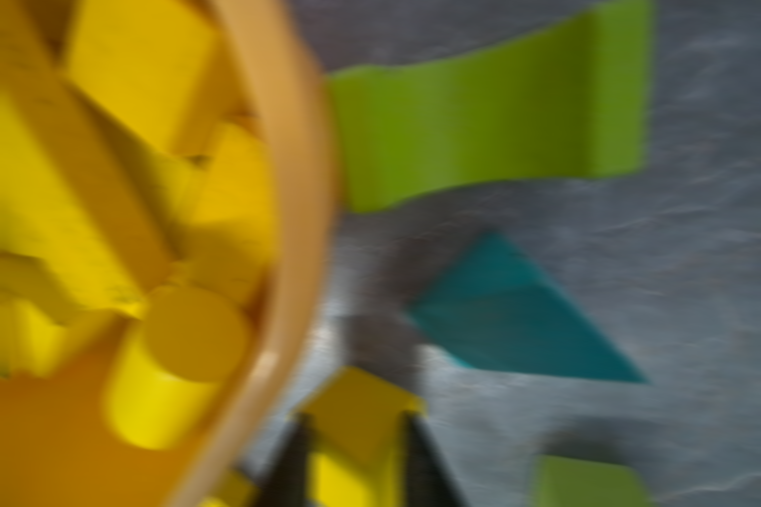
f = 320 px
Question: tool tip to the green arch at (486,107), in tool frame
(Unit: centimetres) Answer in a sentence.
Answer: 3.1 cm to the right, 8.2 cm up and 1.9 cm forward to get there.

